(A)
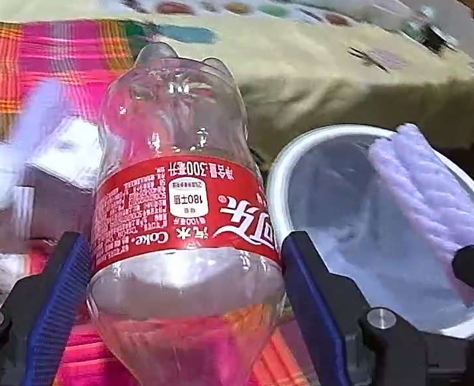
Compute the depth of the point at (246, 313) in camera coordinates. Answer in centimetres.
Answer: 10.2 cm
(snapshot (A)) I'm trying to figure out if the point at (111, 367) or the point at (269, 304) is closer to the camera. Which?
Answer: the point at (269, 304)
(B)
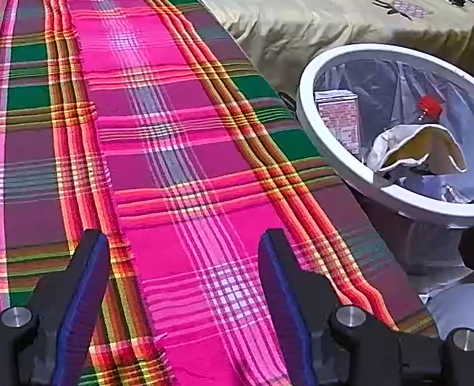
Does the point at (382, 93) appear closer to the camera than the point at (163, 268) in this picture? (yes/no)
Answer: no
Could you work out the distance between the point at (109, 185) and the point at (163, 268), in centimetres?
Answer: 6.8 cm
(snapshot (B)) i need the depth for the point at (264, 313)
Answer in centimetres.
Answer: 20.5 cm
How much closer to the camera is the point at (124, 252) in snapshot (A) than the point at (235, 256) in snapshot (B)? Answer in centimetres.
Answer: 12.3 cm
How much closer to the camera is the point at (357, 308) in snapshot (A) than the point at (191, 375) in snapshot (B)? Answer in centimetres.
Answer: 8.5 cm
